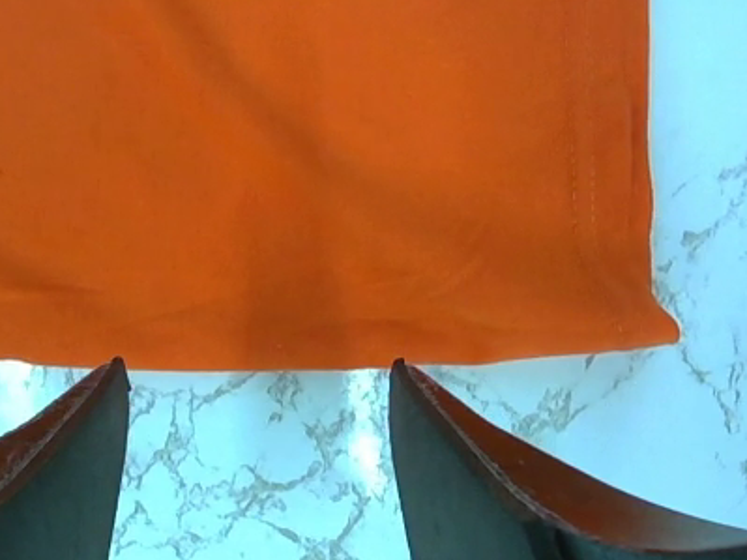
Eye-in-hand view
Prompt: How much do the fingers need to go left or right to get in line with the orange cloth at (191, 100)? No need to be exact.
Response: Relative to the jaws, the side-to-side position of the orange cloth at (191, 100) is 2 cm to the left.

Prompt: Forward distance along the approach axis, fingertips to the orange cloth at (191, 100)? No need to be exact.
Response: Moving straight along its axis, the tool tip reaches the level of the orange cloth at (191, 100) after 11 cm.

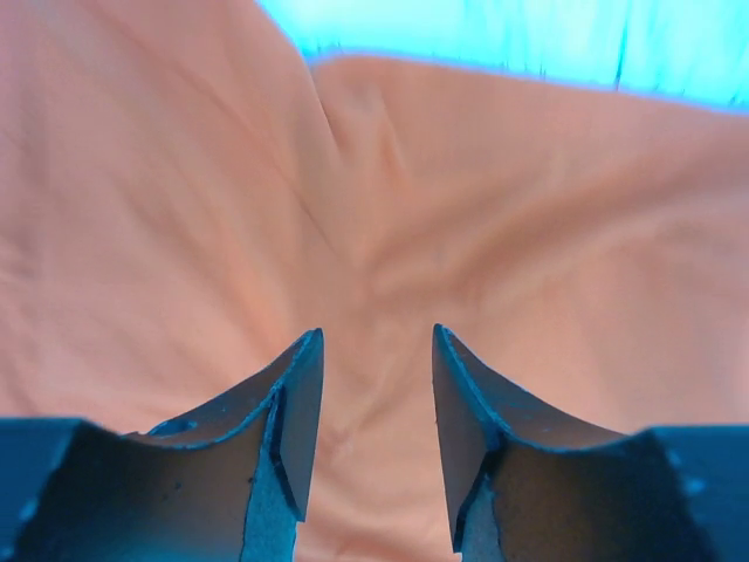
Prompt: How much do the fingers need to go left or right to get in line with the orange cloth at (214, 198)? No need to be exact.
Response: Relative to the jaws, the side-to-side position of the orange cloth at (214, 198) is 8 cm to the left.

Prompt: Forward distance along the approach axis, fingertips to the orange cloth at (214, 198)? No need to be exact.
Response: Moving straight along its axis, the tool tip reaches the level of the orange cloth at (214, 198) after 8 cm.

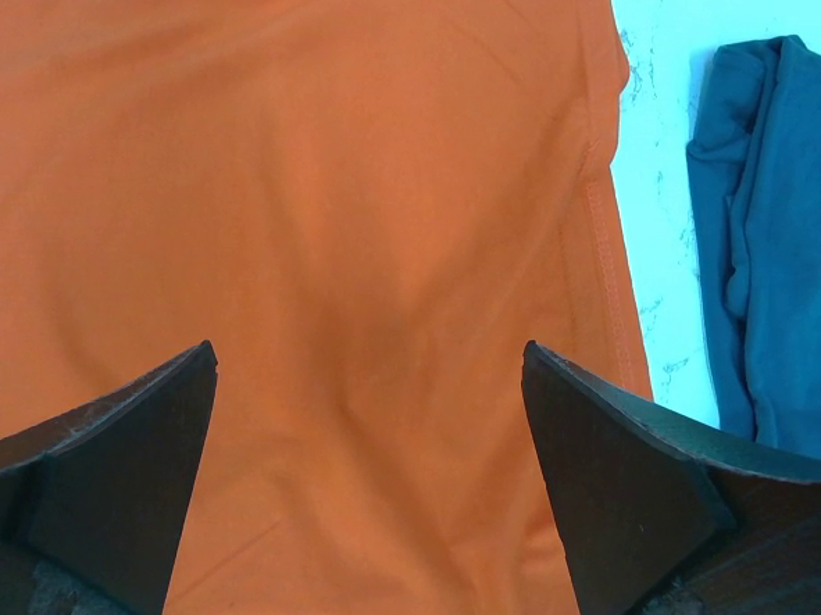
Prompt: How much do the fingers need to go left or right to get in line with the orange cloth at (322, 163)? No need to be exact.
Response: Relative to the jaws, the side-to-side position of the orange cloth at (322, 163) is 2 cm to the left.

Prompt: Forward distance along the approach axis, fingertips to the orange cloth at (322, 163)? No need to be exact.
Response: Moving straight along its axis, the tool tip reaches the level of the orange cloth at (322, 163) after 14 cm.

